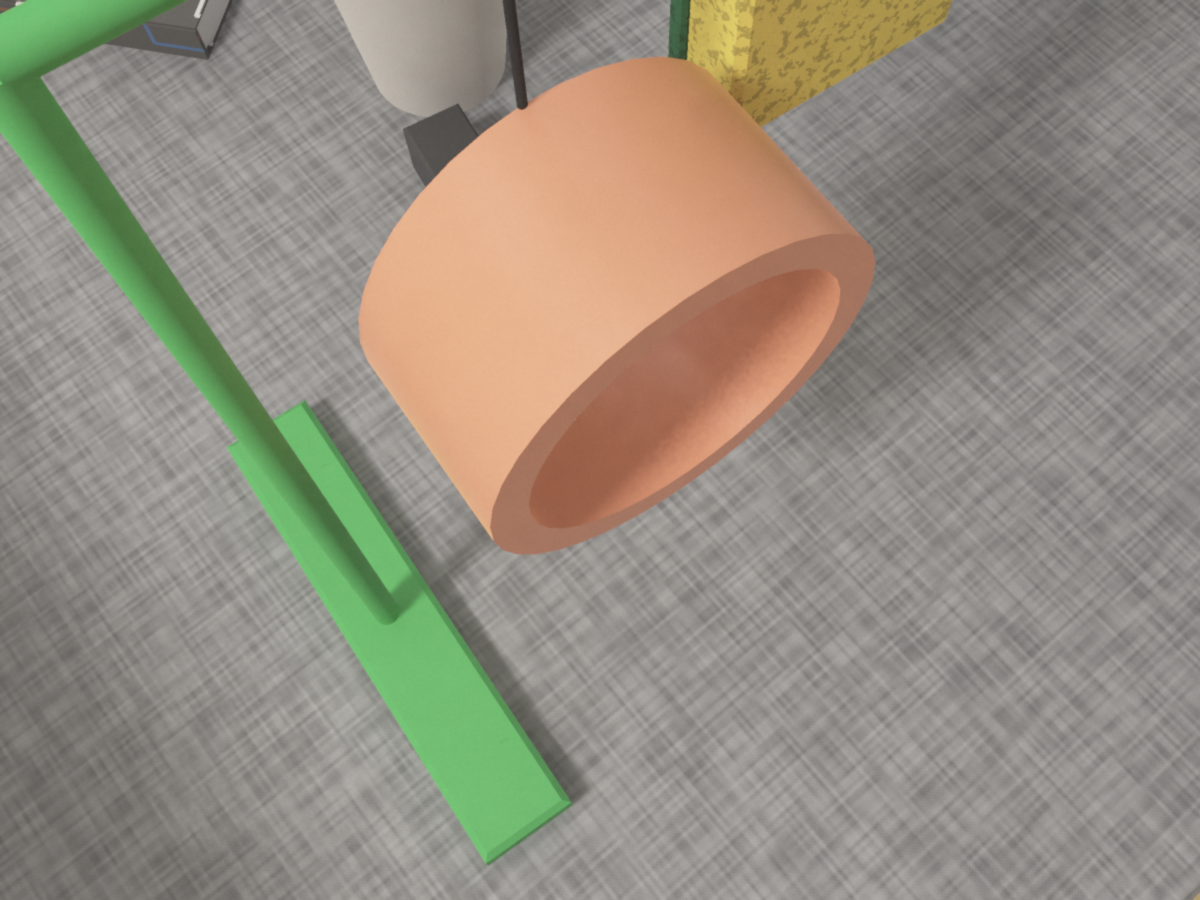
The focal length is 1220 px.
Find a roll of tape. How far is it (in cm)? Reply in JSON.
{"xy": [597, 284], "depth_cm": 20.2}
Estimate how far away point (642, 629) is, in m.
0.388
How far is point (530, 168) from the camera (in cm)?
21.0
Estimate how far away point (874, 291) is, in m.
0.432
